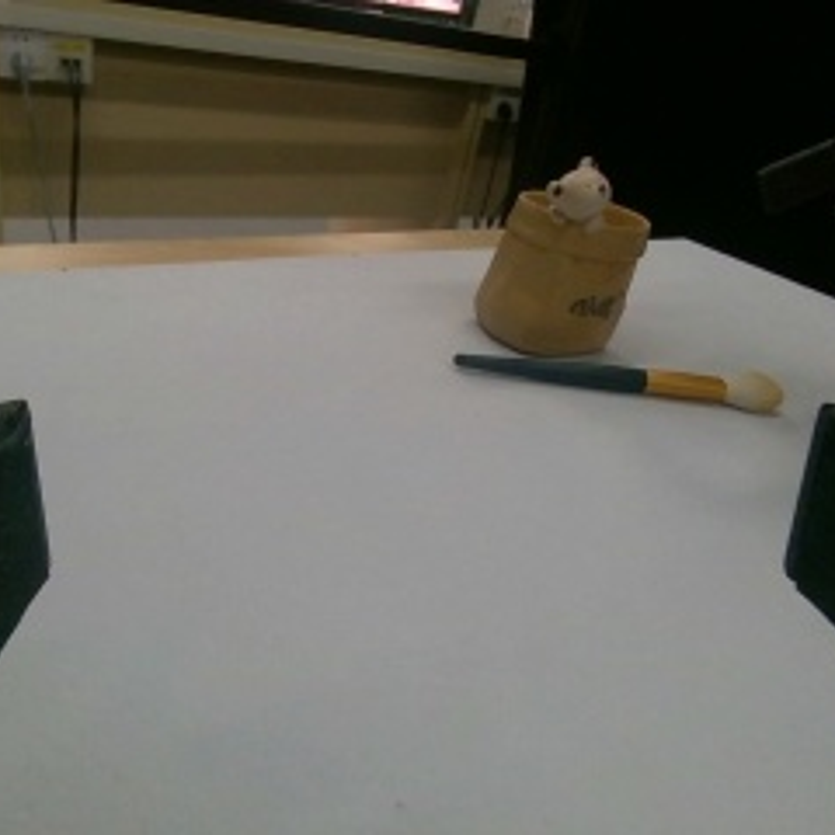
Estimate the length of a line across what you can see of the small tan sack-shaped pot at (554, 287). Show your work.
Actual size ≈ 7.5 cm
Opposite edges: (495, 252), (623, 297)
Size in the image = √((623 - 495)² + (297 - 252)²) = 136 px
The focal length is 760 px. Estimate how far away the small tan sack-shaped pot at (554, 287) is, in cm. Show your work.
Depth = focal length × actual size / size in the image = 760 × 7.5 / 136 = 41.9 cm
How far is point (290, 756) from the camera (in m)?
0.185
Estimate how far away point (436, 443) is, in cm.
32.7
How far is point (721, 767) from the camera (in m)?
0.203
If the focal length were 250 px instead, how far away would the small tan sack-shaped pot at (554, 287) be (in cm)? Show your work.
Depth = focal length × actual size / size in the image = 250 × 7.5 / 136 = 13.8 cm
